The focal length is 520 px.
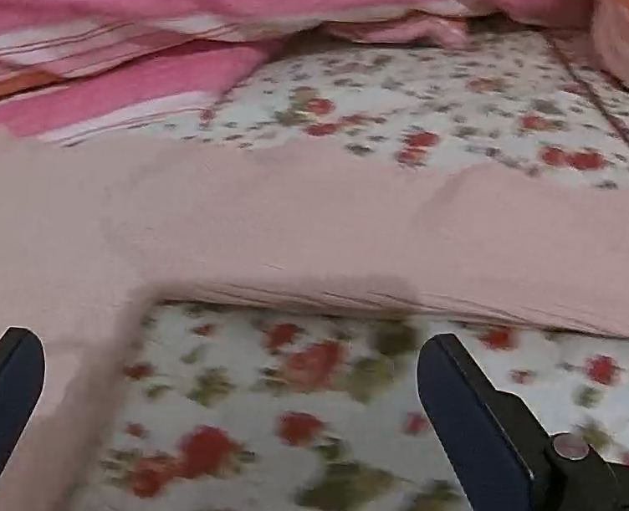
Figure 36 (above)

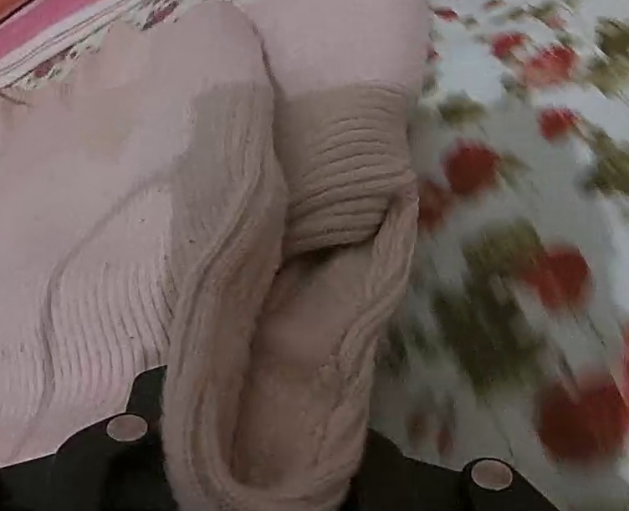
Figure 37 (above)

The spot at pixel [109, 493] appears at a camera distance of 6.6 cm.
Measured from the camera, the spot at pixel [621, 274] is 11.0 cm away.
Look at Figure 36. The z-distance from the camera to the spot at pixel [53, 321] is 19.4 cm.
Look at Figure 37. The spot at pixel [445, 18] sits 18.4 cm from the camera.
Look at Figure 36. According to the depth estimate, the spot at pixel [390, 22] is 38.8 cm from the camera.
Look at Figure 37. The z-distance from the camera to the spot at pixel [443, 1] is 19.2 cm.
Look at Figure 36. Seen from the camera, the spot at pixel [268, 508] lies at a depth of 13.4 cm.
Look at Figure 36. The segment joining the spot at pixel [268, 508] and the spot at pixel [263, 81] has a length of 33.1 cm.
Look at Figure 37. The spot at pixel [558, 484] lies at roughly 9.7 cm from the camera.
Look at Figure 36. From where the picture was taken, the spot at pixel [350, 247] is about 21.6 cm away.
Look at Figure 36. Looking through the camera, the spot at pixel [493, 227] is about 21.0 cm away.
